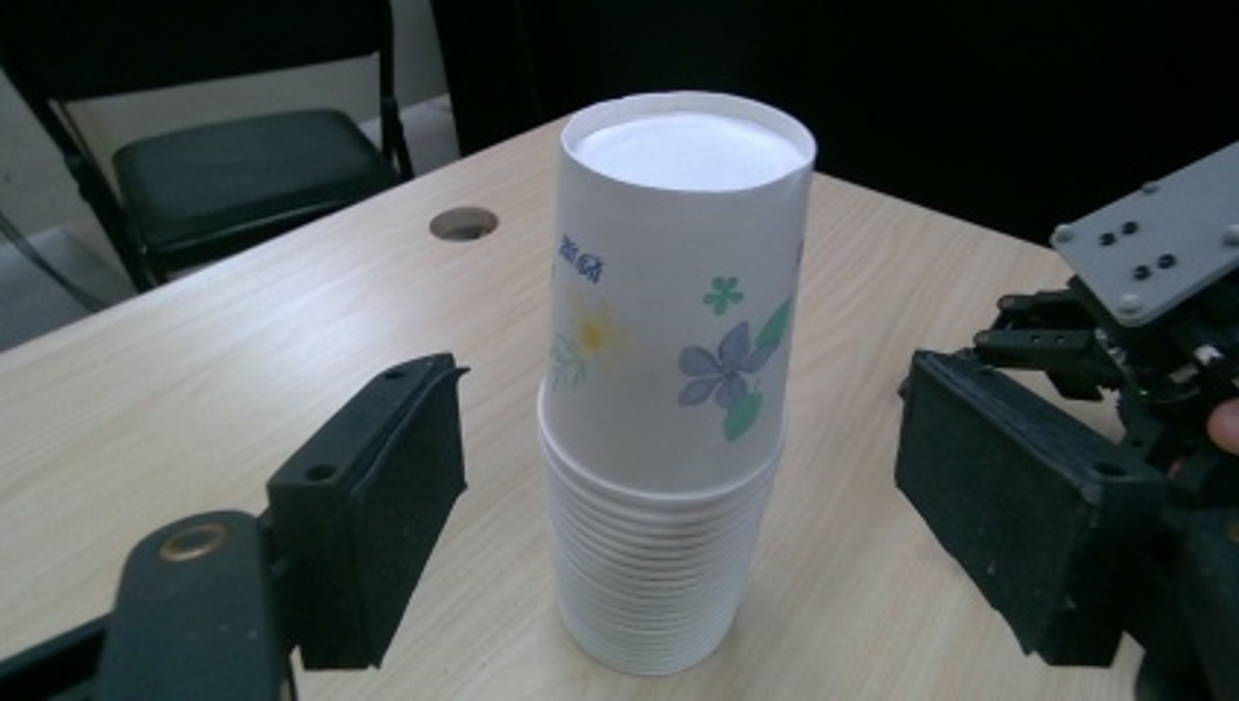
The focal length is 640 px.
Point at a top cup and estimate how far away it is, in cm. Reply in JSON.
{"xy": [685, 165], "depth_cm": 13.2}
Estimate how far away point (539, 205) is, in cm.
48.3
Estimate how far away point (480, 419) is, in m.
0.32
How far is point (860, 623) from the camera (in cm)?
24.5
